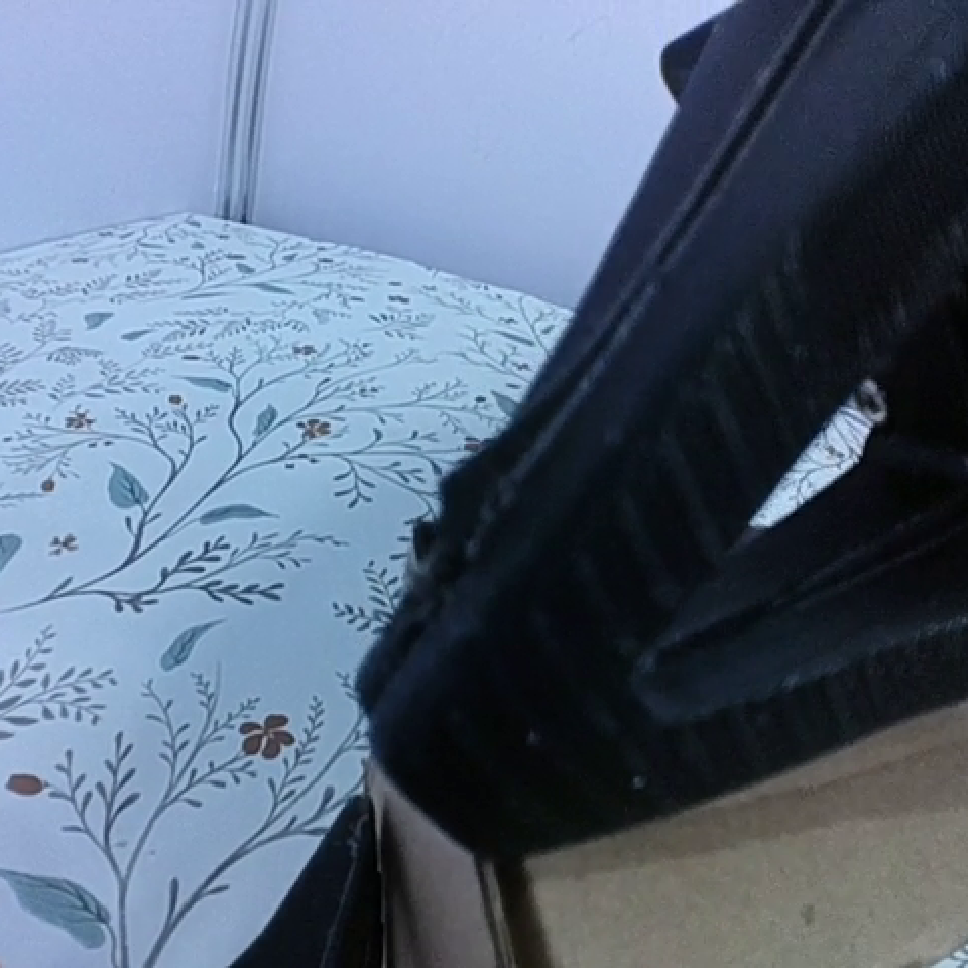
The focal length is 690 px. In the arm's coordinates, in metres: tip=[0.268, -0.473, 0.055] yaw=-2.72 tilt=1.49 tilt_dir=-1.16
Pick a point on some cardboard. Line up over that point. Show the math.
Cardboard: at (880, 852)
Where the gripper would land: (462, 830)
Offset right in the image ≈ 0.029 m
Offset up in the image ≈ -0.030 m
Image right, in the arm's axes = (cos(yaw), sin(yaw)) = (cos(-2.72), sin(-2.72)) = (-0.912, -0.409)
Image up, in the arm's axes = (-sin(yaw), cos(yaw)) = (0.409, -0.912)
Move = offset right × image right + offset up × image up = 0.029 × (-0.912, -0.409) + (-0.030) × (0.409, -0.912) = (-0.039, 0.015) m
Target = tip + move = (0.268, -0.473) + (-0.039, 0.015) = (0.229, -0.458) m
Distance to move = √((-0.039)² + 0.015²) = 0.042 m
Lined up to begin with (within 0.02 m)? 0.042 ≥ 0.02, so no
